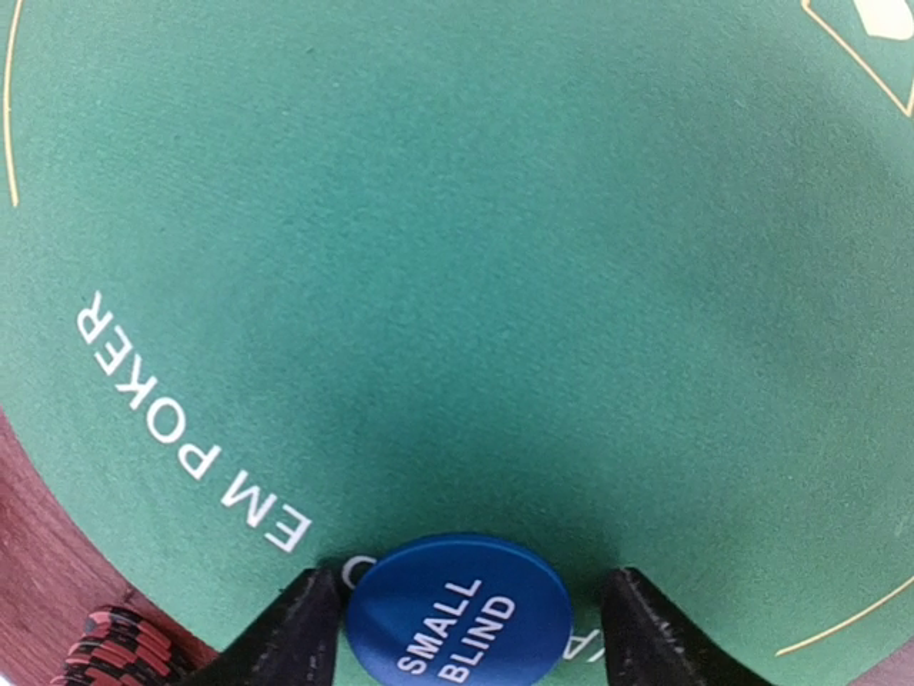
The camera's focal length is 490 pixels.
> How much distance separates the camera from the blue marker disc in centimeters? Round it. Reply in plain English.
Close to 9cm.
